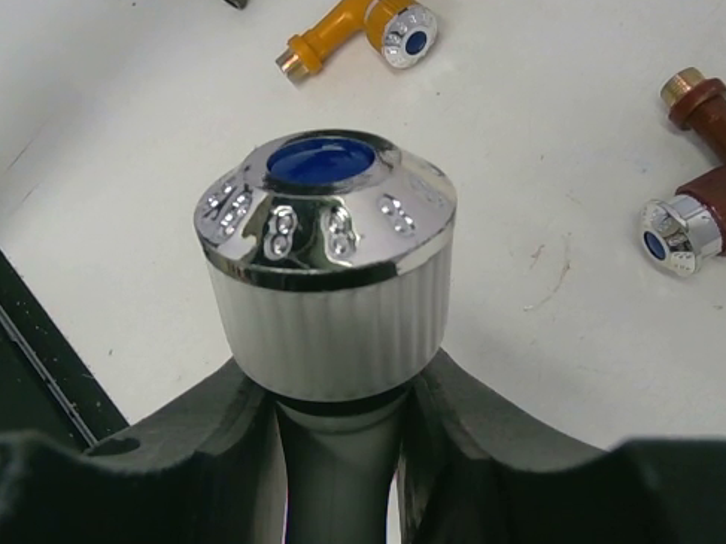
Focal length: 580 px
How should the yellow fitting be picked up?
Close the jaws around its yellow body, keeping clear of the brass threads at its end.

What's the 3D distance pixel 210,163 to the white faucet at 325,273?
351 mm.

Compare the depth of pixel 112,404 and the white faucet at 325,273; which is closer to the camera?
The white faucet at 325,273.

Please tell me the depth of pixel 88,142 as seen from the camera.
448 mm.

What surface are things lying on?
They are lying on a flat white surface with some scuffs and small specks.

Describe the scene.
A dark gripper holds a white, ridged knob with a shiny chrome top and a blue center. Behind it, a yellow fitting and a reddish-brown one, each with a similar chrome and blue cap, lie on a scuffed white surface. A dark edge runs along the lower left.

